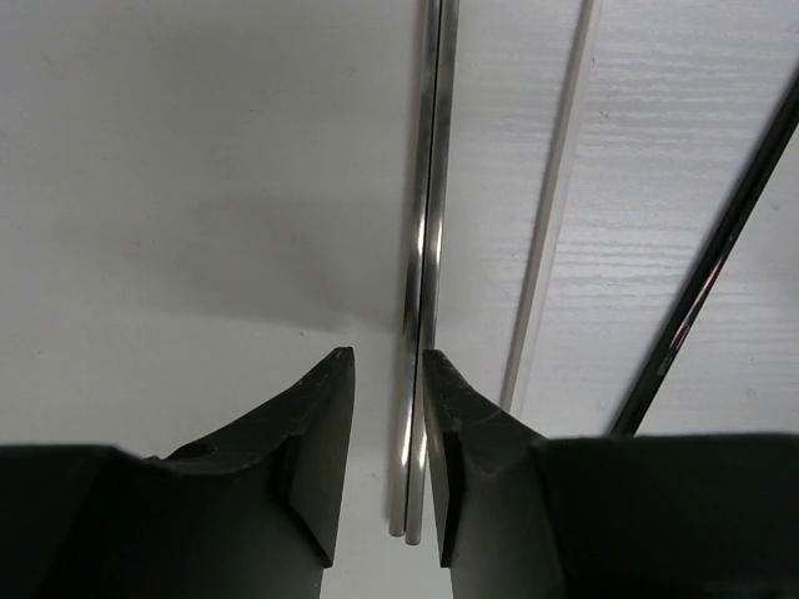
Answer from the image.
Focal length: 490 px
Measured at the fingertips, my distance to the dark stick is 0.110 meters.
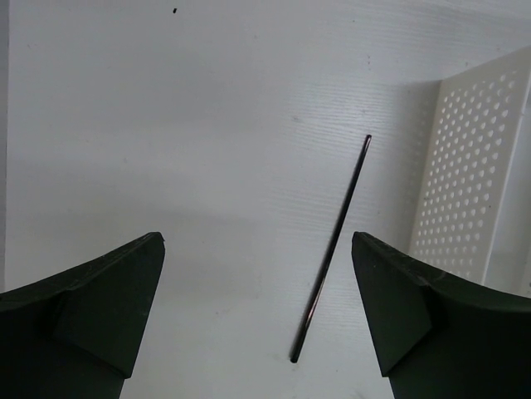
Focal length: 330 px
Measured at the fingertips, my distance to the dark chopstick is 0.183 meters.
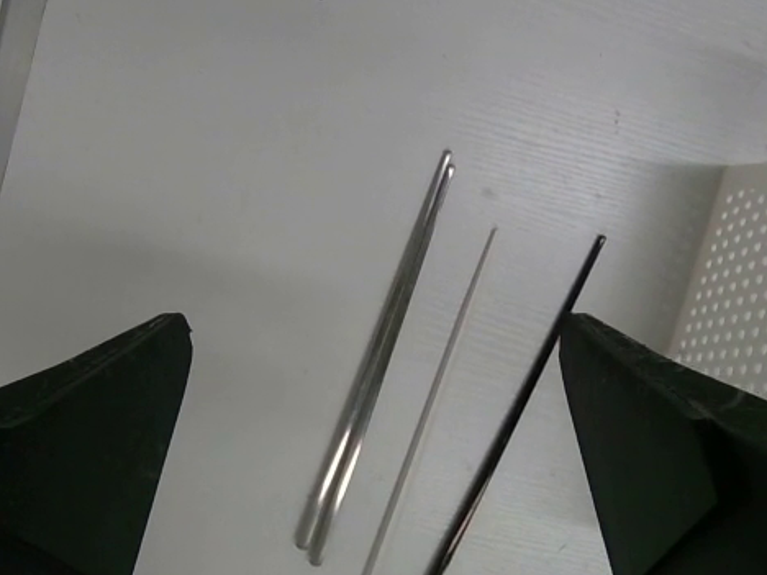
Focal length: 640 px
Measured at the fingertips, my distance to the dark stick is 0.264 meters.
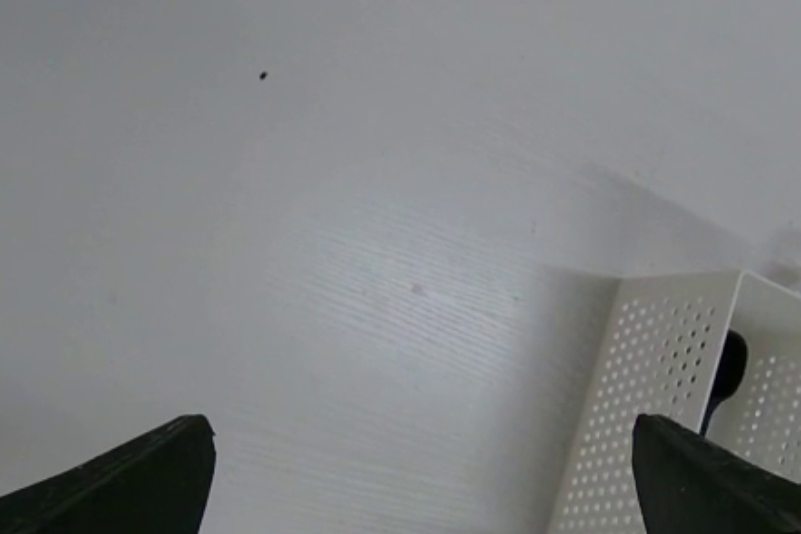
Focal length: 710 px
Measured at the fingertips, my distance to the white perforated tray at pixel (800, 407) is 0.366 meters.
